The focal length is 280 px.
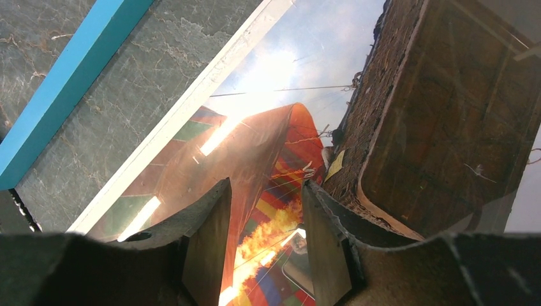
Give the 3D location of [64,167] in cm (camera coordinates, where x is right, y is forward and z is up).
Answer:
(-18.6, 24.9, -1.2)

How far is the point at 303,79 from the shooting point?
0.538ft

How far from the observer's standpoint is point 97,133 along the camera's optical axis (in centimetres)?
23.2

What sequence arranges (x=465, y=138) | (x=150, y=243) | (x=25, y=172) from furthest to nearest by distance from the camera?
(x=25, y=172) → (x=465, y=138) → (x=150, y=243)

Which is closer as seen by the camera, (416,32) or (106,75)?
(416,32)

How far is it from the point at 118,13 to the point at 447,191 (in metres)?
0.238

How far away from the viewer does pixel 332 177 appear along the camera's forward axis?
163 millimetres

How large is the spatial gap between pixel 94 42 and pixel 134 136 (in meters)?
0.073

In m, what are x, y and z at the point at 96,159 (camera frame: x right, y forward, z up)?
(-0.147, 0.234, -0.004)

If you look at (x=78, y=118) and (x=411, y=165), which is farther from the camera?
(x=78, y=118)

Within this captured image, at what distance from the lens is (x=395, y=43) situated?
0.145 metres

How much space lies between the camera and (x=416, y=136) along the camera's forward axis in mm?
146

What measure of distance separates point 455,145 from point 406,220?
4.7cm

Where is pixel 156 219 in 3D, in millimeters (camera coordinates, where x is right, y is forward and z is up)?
(-86, 210, -50)

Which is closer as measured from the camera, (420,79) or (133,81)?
(420,79)

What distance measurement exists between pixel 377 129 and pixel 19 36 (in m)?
0.328

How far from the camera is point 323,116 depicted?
0.530ft

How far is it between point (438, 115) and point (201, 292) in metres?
0.138

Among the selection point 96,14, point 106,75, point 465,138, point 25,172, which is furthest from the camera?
point 25,172

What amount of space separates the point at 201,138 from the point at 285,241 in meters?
0.089

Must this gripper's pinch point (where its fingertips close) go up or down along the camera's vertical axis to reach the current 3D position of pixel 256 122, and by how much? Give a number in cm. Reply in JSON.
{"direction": "up", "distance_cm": 3.7}

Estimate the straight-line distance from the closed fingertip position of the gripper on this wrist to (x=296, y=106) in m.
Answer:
0.052

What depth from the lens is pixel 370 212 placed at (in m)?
0.156

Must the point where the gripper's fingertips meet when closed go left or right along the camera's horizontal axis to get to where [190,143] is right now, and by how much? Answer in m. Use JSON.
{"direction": "left", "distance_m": 0.054}

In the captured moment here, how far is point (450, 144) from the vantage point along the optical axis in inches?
5.54

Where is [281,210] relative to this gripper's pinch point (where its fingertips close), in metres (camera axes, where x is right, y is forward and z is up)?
(0.009, 0.025, -0.019)

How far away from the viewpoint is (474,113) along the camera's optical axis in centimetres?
13.6
